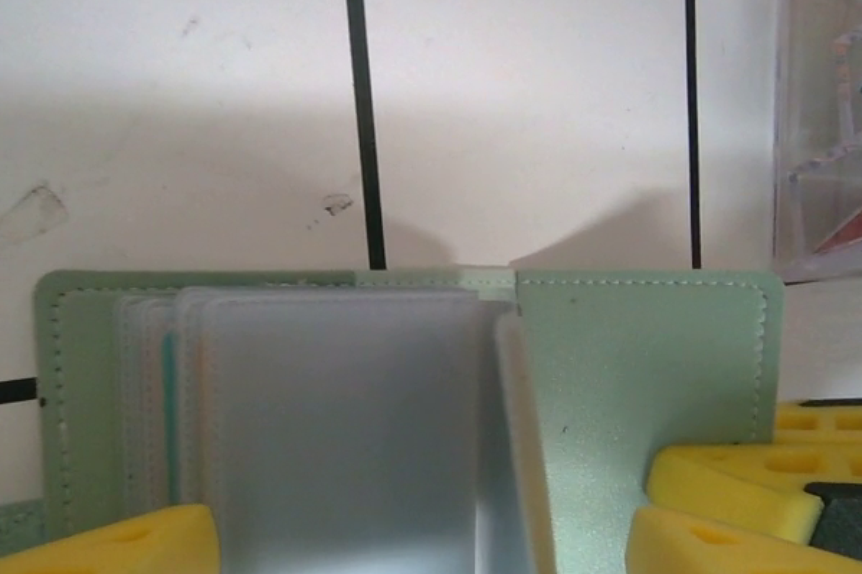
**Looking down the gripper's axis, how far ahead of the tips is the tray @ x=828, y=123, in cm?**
10.7 cm

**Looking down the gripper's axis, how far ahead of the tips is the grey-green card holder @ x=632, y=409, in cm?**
4.4 cm

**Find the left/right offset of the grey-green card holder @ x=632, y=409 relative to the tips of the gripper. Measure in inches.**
right: 2.0 in

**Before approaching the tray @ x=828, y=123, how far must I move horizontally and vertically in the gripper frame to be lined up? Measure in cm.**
right: 12.0 cm, up: 5.2 cm

